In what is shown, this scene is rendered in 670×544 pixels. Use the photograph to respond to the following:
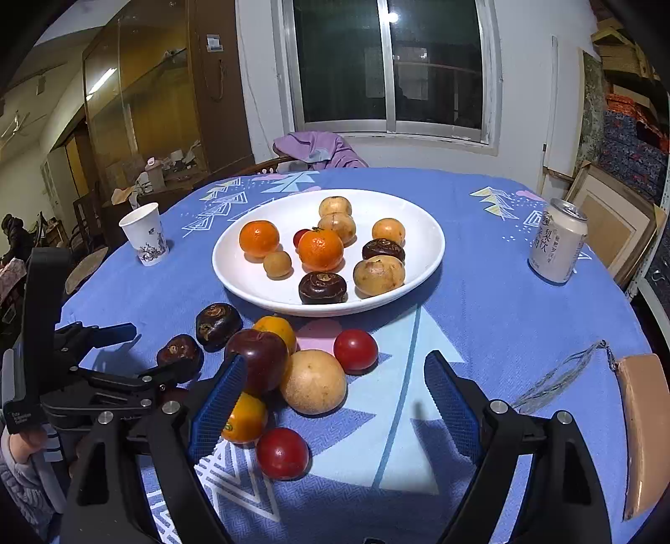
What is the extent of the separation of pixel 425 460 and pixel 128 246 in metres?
0.56

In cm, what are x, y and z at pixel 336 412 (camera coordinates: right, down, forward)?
(0.0, 8.6, 16.0)

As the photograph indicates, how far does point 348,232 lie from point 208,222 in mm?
290

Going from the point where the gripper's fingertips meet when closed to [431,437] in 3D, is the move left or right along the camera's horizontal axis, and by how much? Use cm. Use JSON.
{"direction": "right", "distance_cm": 6.0}

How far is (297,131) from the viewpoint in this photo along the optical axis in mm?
1354

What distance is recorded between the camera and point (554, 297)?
8.49 inches

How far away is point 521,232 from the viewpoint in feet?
1.05

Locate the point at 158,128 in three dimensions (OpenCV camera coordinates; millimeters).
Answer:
(-1081, -954, 1069)

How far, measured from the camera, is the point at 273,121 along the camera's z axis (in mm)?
1221

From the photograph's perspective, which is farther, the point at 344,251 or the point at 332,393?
the point at 344,251

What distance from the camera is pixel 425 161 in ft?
3.89

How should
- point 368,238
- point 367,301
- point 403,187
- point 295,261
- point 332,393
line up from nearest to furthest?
point 332,393
point 367,301
point 295,261
point 368,238
point 403,187

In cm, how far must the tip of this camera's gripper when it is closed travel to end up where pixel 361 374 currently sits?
6.2

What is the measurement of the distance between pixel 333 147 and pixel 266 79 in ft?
2.19

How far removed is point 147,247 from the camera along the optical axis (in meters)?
0.31

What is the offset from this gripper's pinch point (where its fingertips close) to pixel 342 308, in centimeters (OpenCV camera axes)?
(0.3, -2.0, 5.5)

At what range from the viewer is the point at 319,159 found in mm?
1021

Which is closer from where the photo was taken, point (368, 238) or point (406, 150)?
point (368, 238)

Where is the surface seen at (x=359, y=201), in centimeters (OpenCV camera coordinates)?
(3.3, -12.3, 36.3)

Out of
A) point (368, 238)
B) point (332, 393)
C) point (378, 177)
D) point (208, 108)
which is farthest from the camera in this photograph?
point (208, 108)

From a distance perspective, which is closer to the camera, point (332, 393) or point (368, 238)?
point (332, 393)

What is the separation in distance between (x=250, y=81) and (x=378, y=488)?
5.457 ft

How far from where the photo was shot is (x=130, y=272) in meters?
0.32

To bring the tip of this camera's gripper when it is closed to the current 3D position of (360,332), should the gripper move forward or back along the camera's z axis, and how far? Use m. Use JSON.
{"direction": "forward", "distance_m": 0.050}

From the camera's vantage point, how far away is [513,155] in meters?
1.00

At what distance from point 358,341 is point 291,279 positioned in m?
0.12

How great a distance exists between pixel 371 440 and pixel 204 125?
1.33m
